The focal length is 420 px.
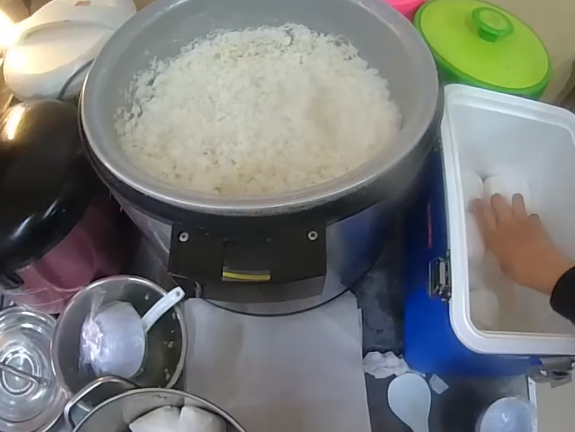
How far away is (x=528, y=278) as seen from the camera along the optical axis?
434 millimetres

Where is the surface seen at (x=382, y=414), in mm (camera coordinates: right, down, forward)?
(132, 270, 516)

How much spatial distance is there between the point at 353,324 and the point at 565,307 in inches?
12.05

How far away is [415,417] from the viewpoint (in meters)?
0.506

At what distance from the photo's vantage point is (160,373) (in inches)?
21.35

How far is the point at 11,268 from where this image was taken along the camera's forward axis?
0.414m

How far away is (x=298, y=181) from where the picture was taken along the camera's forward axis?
1.502 feet

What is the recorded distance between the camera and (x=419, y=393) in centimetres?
52.5

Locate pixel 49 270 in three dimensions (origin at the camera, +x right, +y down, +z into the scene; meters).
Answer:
(-0.315, 0.064, 0.483)

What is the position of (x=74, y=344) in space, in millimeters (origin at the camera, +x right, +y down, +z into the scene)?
(-288, 165, 488)

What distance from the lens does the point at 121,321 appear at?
1.654 ft

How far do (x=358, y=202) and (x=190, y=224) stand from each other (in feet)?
0.441

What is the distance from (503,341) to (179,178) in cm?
37.1

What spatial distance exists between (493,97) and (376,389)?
1.386 ft

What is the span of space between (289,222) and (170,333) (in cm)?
33.5

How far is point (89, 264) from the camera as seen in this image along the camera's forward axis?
21.00 inches

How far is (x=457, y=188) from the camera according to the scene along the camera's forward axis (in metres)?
0.405
